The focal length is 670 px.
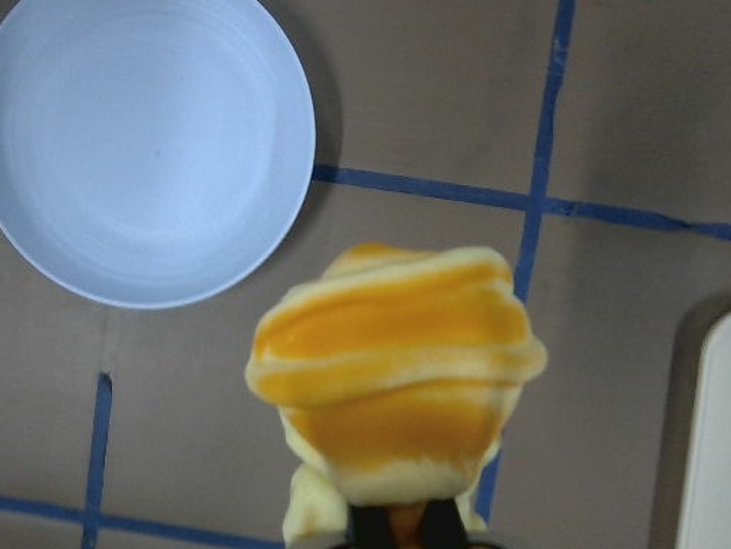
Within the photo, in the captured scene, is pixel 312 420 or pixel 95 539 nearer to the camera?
pixel 312 420

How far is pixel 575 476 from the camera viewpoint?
1.374ft

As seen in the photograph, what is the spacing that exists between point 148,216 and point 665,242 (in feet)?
1.022

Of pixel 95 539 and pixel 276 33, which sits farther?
pixel 95 539

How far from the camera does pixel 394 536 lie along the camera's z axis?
126 millimetres

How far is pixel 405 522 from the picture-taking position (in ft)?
0.436

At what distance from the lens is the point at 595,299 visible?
407 mm

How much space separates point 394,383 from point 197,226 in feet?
0.962

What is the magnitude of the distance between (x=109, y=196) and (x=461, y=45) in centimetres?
23.0

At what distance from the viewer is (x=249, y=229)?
39.7 centimetres

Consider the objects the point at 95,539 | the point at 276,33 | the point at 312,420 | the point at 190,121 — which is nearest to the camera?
the point at 312,420

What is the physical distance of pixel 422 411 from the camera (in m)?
0.137

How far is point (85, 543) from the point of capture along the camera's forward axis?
0.427 metres

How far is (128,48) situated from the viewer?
0.393 m

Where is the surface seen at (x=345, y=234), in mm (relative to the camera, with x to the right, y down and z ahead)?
(-12, -24, 406)

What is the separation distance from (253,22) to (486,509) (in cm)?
32.5

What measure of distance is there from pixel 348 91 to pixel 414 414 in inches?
11.65

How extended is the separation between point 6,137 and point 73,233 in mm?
68

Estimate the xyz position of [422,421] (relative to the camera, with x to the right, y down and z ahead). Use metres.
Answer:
(0.012, 0.030, 0.136)

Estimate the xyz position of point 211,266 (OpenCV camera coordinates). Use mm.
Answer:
(-92, -5, 397)

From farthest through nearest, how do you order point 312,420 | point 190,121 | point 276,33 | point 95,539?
point 95,539
point 190,121
point 276,33
point 312,420

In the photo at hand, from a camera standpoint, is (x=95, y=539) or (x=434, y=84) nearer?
(x=434, y=84)

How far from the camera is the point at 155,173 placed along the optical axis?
0.401 meters
